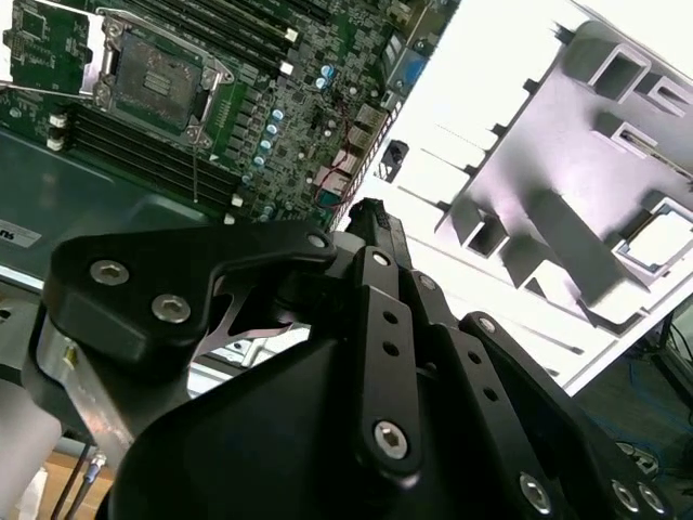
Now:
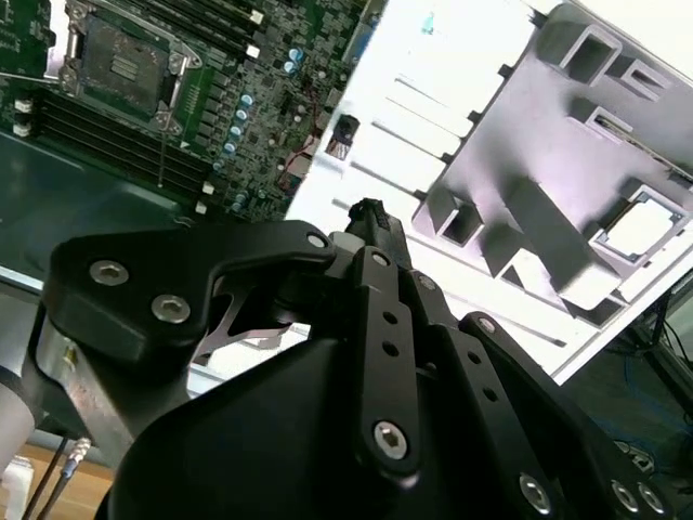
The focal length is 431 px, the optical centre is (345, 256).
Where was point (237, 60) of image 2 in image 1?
[269, 76]
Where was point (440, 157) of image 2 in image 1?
[463, 169]
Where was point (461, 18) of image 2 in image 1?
[490, 35]
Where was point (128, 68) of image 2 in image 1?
[161, 84]
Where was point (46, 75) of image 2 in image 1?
[81, 91]
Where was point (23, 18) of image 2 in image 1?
[59, 36]
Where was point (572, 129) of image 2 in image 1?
[596, 143]
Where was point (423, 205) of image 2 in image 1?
[447, 216]
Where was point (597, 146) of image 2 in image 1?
[620, 160]
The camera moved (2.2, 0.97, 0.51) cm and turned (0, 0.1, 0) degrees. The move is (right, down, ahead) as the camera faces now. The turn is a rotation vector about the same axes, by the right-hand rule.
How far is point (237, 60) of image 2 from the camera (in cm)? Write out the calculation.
Match in image 1: (269, 76)
Lens distortion: small
Without the rotation = (269, 76) rotated by (0, -0.1, 0) degrees = (268, 76)
Disparity in x = 268 - 237 = 31 px
Pixels from centre = 268 - 345 = -77 px
Depth = (focal length * move right - pixels from centre * move ahead) / disparity = (431 * 2.2 - (-77) * 0.51) / 31 = (948.2 - (-39.27)) / 31 = 987.47 / 31 = 31.9 cm
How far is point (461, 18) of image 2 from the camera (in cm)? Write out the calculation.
Match in image 1: (490, 35)
Lens distortion: small
Without the rotation = (490, 35) rotated by (0, -0.1, 0) degrees = (489, 35)
Disparity in x = 489 - 461 = 28 px
Pixels from centre = 489 - 345 = 144 px
Depth = (focal length * move right - pixels from centre * move ahead) / disparity = (431 * 2.2 - 144 * 0.51) / 28 = (948.2 - 73.44) / 28 = 874.76 / 28 = 31.2 cm
